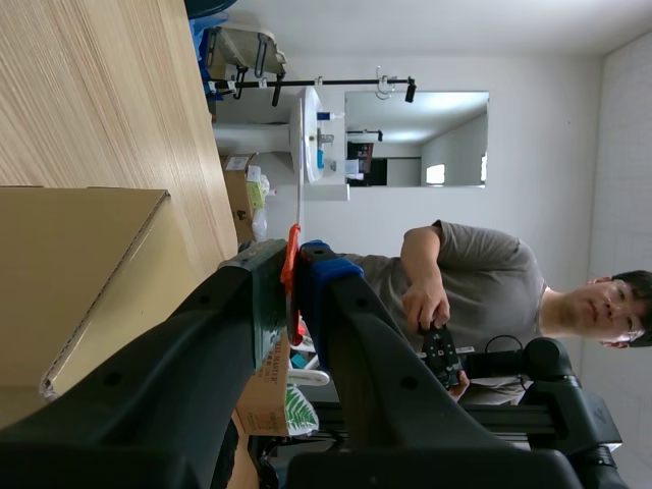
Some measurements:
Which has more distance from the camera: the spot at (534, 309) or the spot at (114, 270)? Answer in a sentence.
My answer is the spot at (534, 309).

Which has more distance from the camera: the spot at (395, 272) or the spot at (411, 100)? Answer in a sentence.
My answer is the spot at (411, 100).

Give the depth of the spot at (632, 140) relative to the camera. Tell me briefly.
Around 7.0 ft.

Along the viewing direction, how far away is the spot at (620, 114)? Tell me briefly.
Looks like 7.3 ft.

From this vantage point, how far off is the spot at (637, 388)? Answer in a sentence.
The spot at (637, 388) sits about 7.0 ft away.

